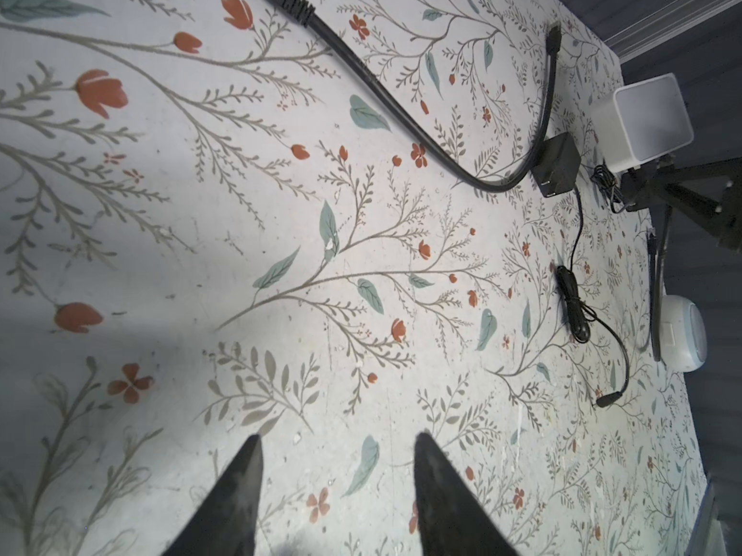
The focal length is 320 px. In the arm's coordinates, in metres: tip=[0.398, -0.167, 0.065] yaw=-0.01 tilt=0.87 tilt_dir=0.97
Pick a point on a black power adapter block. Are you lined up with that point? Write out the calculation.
Black power adapter block: at (556, 166)
Where the gripper would land if lowered vertically: (267, 423)
Error right in the picture ~ 0.261 m
Error up in the picture ~ 0.179 m
Picture right, in the arm's axes = (cos(yaw), sin(yaw)) = (cos(-0.01), sin(-0.01)) = (1.000, -0.010)
Picture up, in the arm's axes = (-sin(yaw), cos(yaw)) = (0.010, 1.000)
Move = error right * picture right + error up * picture up = 0.261 * (1.000, -0.010) + 0.179 * (0.010, 1.000) = (0.263, 0.176) m
Goal = tip + move = (0.398, -0.167) + (0.263, 0.176) = (0.661, 0.009) m
Length of the move = sqrt(0.263**2 + 0.176**2) = 0.316 m
Lined up (within 0.02 m)? 0.316 >= 0.02, so no
